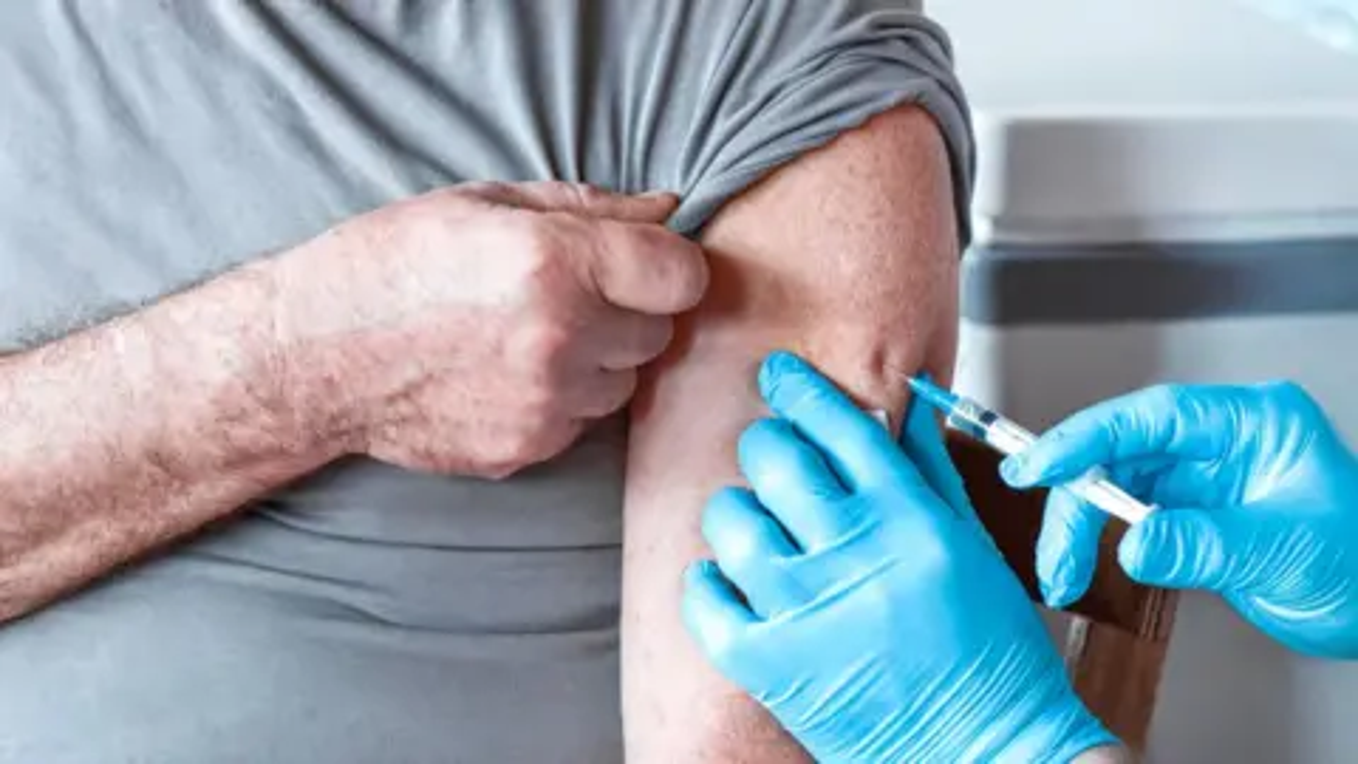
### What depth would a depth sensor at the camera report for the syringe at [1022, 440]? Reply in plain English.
Somewhere near 0.687 m.

